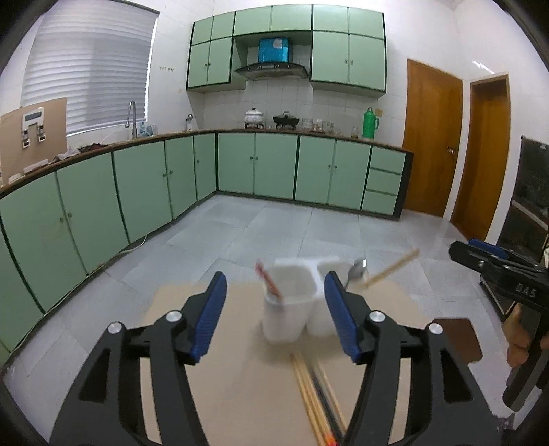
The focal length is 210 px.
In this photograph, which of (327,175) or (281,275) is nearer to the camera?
(281,275)

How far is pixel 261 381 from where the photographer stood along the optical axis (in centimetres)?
23.9

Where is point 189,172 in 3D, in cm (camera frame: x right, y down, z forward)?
(-80.8, -49.7, 183.2)

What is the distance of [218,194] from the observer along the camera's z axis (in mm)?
2462

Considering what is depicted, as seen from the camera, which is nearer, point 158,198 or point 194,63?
point 158,198

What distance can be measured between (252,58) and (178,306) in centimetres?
290.8

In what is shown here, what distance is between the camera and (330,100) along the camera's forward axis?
7.029 feet

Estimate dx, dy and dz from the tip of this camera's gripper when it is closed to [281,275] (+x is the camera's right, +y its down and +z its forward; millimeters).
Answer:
(9, 39, 171)

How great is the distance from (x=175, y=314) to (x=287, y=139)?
6.934 feet

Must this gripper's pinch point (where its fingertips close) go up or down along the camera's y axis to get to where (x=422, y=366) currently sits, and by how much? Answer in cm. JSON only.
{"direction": "down", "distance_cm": 2.2}

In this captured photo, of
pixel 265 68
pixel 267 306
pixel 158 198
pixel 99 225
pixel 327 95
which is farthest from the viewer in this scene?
pixel 327 95

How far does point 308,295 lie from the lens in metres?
0.269

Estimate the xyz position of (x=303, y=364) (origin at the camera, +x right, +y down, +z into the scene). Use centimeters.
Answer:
(4.3, 21.3, 26.9)

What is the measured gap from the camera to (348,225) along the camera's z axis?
6.156 ft

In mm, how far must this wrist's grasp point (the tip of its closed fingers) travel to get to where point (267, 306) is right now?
134

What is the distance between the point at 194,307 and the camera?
0.089 meters

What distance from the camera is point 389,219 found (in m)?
2.036

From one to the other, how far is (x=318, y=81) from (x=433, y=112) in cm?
152.4

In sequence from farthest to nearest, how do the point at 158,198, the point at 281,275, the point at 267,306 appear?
the point at 158,198, the point at 281,275, the point at 267,306

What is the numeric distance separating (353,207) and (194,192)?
1.637 m

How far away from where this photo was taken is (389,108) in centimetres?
197.0

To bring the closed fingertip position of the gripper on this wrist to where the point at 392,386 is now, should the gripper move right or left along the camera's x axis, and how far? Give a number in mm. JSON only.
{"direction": "right", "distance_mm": 38}

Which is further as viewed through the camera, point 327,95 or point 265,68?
point 327,95

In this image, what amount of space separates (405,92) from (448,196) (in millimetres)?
1499

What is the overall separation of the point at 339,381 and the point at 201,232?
154.1 cm

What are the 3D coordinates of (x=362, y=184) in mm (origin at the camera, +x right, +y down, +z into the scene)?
(875, -405, 1963)

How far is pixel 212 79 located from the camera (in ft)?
6.440
